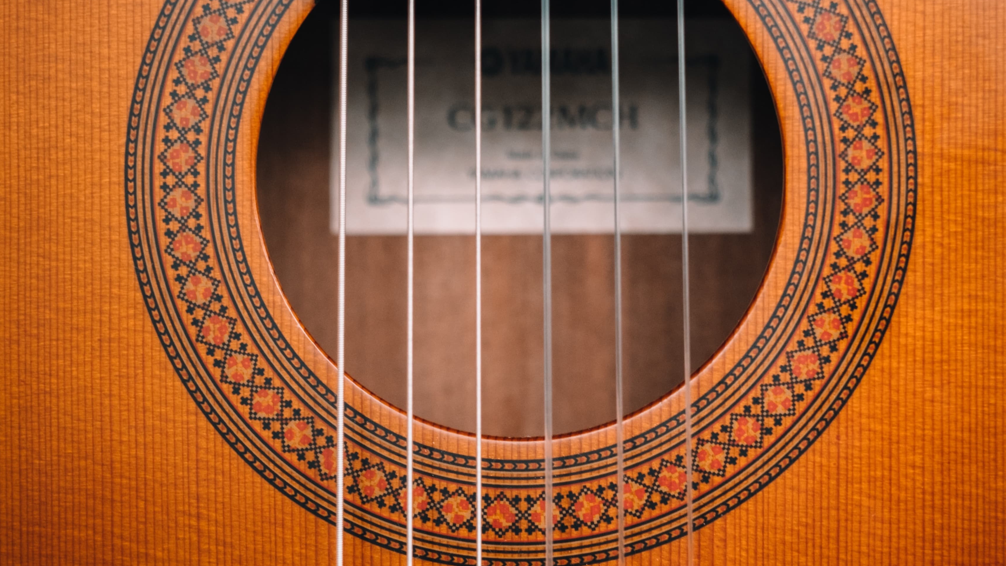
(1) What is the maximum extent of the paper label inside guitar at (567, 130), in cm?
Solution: 8.5
